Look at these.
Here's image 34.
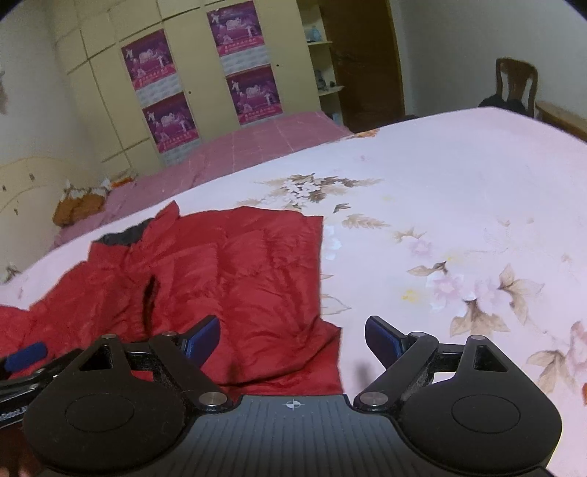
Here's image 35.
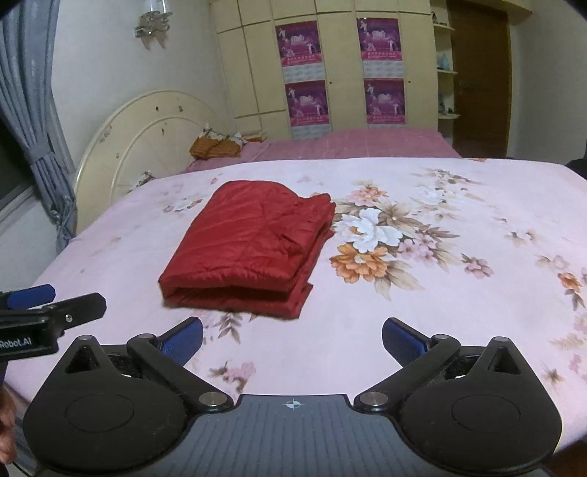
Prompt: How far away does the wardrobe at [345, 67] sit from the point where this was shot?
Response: 6.7 feet.

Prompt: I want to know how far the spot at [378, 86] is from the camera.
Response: 6.9 feet.

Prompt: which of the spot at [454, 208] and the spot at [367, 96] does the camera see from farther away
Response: The spot at [367, 96].

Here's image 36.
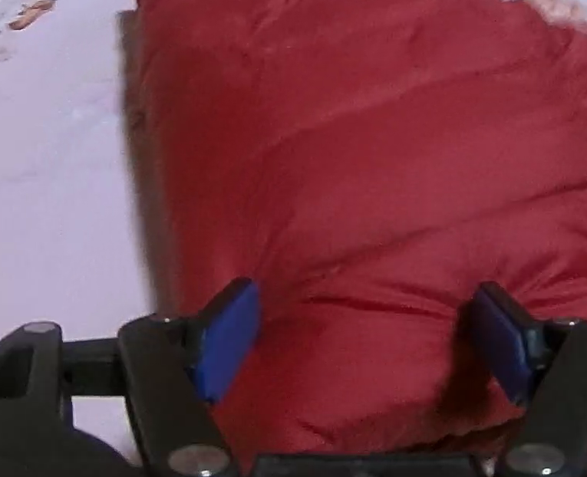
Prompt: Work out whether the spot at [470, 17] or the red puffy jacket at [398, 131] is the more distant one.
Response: The spot at [470, 17].

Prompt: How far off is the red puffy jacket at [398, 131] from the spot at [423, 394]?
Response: 0.3 feet.

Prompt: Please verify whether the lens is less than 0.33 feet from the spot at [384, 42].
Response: No.

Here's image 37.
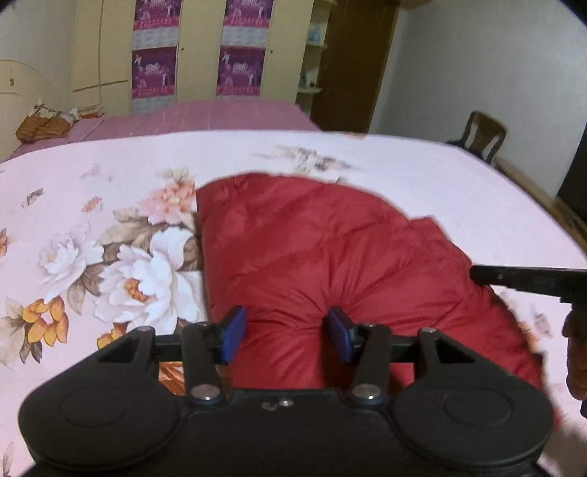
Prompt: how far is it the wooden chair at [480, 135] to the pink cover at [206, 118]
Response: 6.9 feet.

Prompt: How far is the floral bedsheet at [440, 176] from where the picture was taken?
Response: 1.6 feet.

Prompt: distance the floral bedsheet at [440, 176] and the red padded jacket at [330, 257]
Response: 1.5 feet.

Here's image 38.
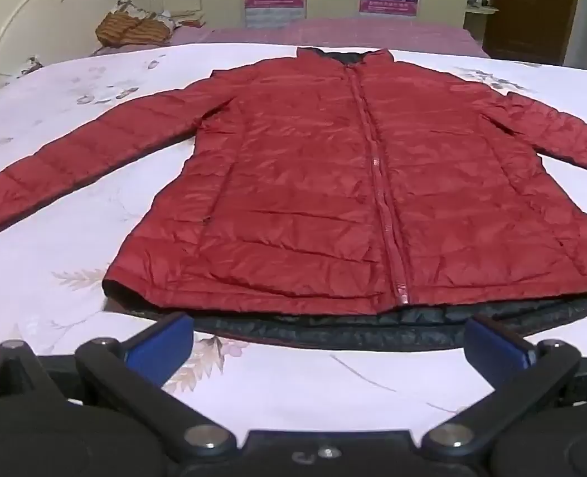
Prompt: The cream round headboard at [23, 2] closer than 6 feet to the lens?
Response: Yes.

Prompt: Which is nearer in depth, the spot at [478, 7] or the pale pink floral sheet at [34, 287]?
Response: The pale pink floral sheet at [34, 287].

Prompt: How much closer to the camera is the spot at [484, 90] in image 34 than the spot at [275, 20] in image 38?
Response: 2.9 feet.

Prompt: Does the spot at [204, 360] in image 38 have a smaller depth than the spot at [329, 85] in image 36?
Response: No.

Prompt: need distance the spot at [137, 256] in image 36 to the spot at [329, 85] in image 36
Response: 0.3 feet.

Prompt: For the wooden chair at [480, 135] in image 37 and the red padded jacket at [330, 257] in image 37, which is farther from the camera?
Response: The wooden chair.

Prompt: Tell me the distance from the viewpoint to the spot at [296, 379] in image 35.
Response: 0.9 feet.

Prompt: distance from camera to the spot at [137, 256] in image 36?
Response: 0.7 feet.

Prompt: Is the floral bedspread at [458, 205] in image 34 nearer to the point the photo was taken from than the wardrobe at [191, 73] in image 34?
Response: Yes.

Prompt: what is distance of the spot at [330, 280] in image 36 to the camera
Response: 0.5 feet.

